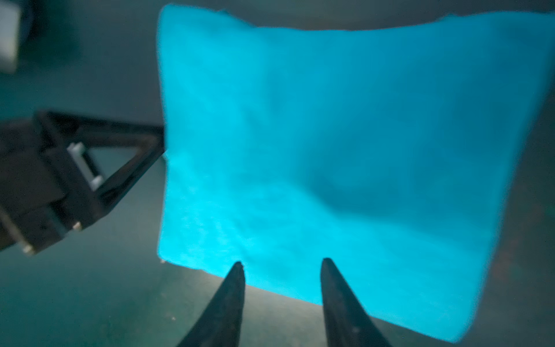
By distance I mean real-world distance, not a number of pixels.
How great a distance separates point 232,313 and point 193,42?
0.478 feet

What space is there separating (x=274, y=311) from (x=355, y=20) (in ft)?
0.81

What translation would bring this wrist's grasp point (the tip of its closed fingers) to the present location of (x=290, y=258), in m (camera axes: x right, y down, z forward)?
(0.010, 0.014, 0.048)

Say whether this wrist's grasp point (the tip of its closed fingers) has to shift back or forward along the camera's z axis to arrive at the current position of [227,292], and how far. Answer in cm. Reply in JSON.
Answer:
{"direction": "back", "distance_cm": 2.1}

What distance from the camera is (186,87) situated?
0.13 metres

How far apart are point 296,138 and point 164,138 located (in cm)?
9.8

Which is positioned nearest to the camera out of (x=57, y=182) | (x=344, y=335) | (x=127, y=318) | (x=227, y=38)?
(x=344, y=335)

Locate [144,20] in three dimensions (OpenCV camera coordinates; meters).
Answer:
(-0.132, -0.133, 0.192)

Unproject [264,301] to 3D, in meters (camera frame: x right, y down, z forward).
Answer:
(-0.013, 0.124, 0.188)

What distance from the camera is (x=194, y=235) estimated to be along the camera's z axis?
15.2cm

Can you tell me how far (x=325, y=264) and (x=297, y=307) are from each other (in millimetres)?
122

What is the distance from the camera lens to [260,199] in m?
0.14

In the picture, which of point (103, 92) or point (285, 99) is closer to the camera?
point (285, 99)

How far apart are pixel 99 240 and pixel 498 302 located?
1.271 ft

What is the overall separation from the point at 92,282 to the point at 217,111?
0.908ft

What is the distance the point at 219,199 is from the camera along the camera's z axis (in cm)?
14.4

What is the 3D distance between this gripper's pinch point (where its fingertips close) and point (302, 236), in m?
0.05

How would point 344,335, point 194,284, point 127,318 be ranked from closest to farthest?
point 344,335 < point 194,284 < point 127,318

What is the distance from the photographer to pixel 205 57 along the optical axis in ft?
0.42

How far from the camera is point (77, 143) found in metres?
0.10

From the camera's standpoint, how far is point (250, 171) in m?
0.14

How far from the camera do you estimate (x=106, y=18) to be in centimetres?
20.3

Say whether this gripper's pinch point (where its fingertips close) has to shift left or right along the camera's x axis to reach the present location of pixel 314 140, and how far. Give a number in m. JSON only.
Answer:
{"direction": "right", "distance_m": 0.027}

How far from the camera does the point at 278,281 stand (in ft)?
0.47

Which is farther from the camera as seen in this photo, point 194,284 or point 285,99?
point 194,284

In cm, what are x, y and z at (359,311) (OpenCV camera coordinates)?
(2.7, 4.6, 6.4)

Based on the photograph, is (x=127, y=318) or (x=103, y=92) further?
(x=127, y=318)
